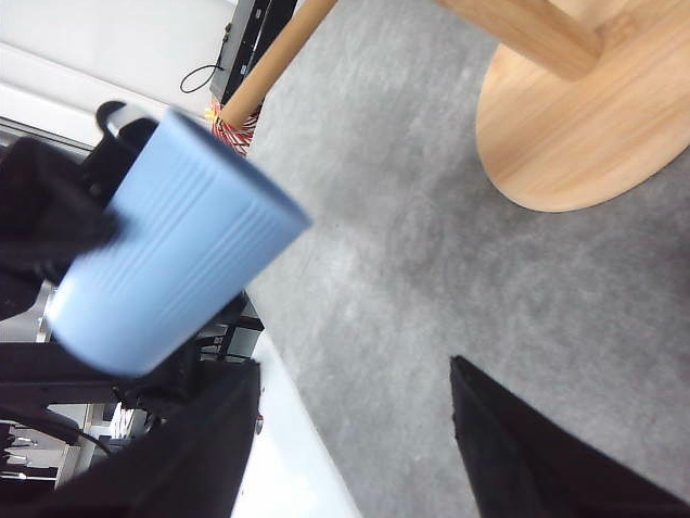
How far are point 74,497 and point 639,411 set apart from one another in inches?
7.71

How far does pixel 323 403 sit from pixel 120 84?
2.057m

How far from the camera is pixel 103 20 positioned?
1.965 m

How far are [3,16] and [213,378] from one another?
79.36 inches

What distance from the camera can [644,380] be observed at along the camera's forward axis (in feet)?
0.626

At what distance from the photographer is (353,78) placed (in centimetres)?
54.0

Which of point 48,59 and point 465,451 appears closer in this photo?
point 465,451

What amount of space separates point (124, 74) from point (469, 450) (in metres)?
2.299

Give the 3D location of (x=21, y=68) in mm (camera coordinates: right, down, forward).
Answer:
(-1254, -736, 1920)

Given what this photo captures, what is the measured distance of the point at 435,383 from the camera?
0.971 ft

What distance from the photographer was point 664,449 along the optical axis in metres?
0.179

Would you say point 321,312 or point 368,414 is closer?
point 368,414

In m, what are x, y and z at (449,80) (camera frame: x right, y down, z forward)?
(0.079, -0.134, 0.368)

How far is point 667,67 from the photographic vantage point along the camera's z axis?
202 mm

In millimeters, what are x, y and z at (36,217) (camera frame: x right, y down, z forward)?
(-137, -18, 221)

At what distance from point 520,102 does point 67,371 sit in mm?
503

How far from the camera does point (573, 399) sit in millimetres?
215

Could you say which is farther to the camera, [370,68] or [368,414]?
[370,68]

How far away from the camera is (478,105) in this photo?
0.310m

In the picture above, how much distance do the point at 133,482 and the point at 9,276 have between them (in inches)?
9.46

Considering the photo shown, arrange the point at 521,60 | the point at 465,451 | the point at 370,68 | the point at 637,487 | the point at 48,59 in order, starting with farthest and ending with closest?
the point at 48,59, the point at 370,68, the point at 521,60, the point at 465,451, the point at 637,487

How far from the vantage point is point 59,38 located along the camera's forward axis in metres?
1.936

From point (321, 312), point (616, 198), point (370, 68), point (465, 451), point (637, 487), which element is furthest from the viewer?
point (370, 68)
